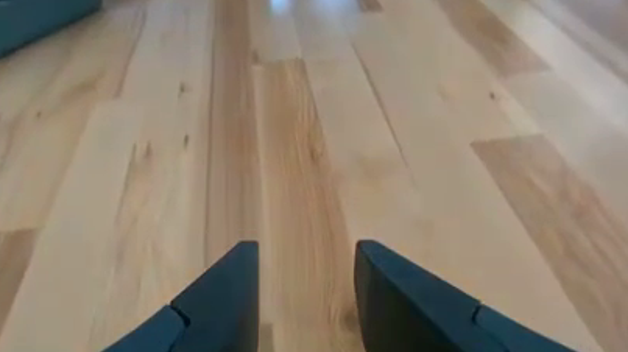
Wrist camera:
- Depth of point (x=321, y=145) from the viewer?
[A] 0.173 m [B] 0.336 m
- [B]
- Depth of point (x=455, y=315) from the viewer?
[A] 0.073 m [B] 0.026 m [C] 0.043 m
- [A]
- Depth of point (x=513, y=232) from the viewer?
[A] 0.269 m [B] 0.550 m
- [A]
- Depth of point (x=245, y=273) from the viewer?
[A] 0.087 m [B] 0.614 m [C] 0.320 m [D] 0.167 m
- [A]
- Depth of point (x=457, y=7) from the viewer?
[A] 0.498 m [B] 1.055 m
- [A]
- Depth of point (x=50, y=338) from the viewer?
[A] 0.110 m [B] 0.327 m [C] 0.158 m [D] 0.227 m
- [D]
